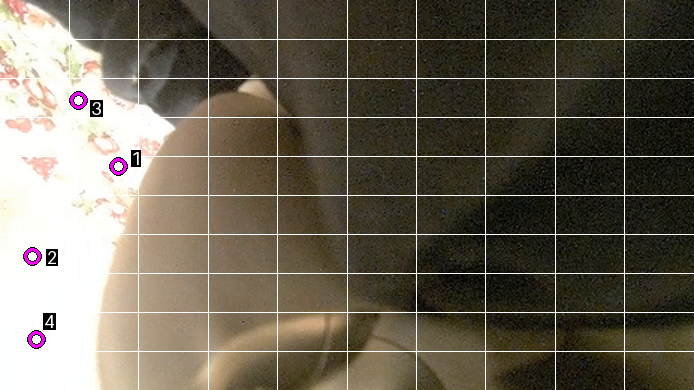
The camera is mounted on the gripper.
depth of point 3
727 mm

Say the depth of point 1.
843 mm

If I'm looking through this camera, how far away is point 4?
850 mm

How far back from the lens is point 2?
837 mm

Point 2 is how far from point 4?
214 mm

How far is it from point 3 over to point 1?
179 mm

